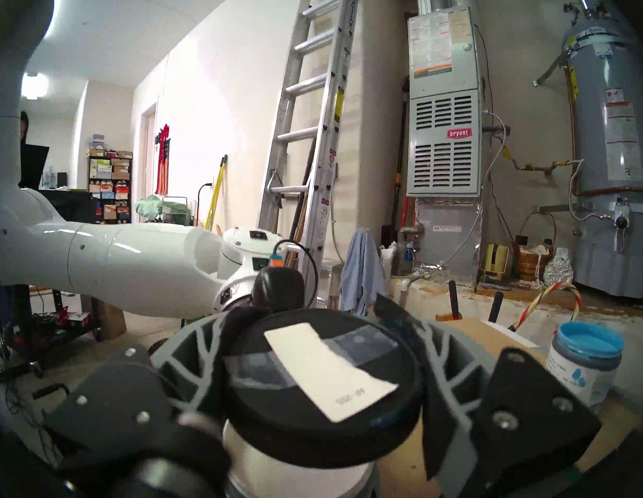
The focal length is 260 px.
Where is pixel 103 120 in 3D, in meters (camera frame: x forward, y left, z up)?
(3.644, 3.777, 2.198)

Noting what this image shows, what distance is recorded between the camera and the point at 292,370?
83 millimetres

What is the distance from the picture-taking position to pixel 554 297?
0.988 metres

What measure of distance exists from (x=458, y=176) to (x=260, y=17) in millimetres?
2154

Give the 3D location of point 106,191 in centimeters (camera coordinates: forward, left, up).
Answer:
(383.0, 366.7, 96.6)

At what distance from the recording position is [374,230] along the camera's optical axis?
163.4cm

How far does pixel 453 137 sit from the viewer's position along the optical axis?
114.6 cm

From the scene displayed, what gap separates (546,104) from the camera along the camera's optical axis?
4.448 feet

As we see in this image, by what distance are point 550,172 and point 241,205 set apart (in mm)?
2285

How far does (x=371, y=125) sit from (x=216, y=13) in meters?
2.504

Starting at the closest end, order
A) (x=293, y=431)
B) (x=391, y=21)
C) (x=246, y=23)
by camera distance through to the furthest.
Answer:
1. (x=293, y=431)
2. (x=391, y=21)
3. (x=246, y=23)

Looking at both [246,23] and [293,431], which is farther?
[246,23]

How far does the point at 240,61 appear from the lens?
2062 mm

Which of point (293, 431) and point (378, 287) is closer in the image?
point (293, 431)

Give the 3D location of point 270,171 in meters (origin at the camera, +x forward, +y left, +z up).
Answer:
(1.424, 0.292, 0.440)

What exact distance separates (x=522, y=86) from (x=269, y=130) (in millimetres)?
1866

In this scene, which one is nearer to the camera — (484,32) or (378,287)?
(378,287)

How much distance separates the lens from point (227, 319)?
97 mm

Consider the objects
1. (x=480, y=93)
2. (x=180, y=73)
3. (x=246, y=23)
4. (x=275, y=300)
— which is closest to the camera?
(x=275, y=300)

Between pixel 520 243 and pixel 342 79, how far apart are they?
1372mm

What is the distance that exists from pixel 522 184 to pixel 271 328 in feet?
6.544

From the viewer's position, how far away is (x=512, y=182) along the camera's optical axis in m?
1.538

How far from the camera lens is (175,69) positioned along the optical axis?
2901 millimetres
